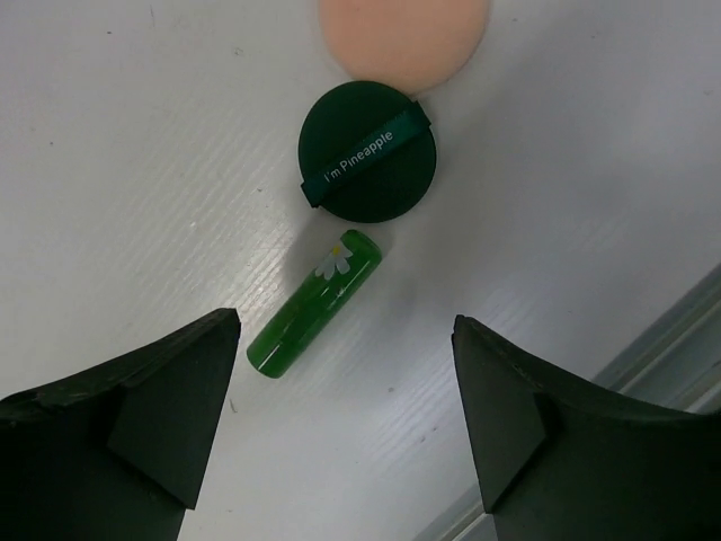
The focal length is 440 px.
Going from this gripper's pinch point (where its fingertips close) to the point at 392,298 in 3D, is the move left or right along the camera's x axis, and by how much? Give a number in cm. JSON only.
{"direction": "right", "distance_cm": 2.0}

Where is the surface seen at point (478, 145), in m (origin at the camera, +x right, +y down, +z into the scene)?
(0.046, -0.050, 0.172)

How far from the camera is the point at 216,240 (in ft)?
0.62

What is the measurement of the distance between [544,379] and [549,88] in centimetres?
12.4

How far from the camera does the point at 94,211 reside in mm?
191

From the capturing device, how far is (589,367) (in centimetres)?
19.0

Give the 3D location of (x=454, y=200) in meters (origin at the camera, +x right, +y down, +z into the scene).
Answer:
(0.038, -0.030, 0.178)

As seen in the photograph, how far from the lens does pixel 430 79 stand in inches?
6.53

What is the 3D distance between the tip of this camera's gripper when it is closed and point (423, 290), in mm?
51

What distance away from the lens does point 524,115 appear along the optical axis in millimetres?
169

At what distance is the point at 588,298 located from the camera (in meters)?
0.18

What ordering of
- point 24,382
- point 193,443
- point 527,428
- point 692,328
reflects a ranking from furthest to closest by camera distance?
point 24,382 → point 692,328 → point 193,443 → point 527,428

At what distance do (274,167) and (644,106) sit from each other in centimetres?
14.4

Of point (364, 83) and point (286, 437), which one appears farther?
point (286, 437)

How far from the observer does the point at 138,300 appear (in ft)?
0.65

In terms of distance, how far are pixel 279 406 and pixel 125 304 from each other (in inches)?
3.31

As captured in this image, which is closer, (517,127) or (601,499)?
(601,499)

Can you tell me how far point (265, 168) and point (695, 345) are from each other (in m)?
0.20

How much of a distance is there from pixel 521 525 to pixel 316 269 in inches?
4.53

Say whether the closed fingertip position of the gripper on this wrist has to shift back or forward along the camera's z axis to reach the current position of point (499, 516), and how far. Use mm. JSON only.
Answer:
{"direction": "back", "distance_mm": 50}

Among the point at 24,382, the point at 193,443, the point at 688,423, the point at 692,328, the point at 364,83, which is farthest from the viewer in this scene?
the point at 24,382

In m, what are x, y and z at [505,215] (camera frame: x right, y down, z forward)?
(0.058, -0.024, 0.178)

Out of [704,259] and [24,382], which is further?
[24,382]

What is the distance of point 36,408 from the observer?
0.216 feet

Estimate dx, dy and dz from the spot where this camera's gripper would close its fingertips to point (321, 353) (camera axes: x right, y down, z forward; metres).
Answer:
(-0.011, 0.018, 0.048)

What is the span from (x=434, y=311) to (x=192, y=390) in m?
0.11

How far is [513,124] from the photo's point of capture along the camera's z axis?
6.68 inches
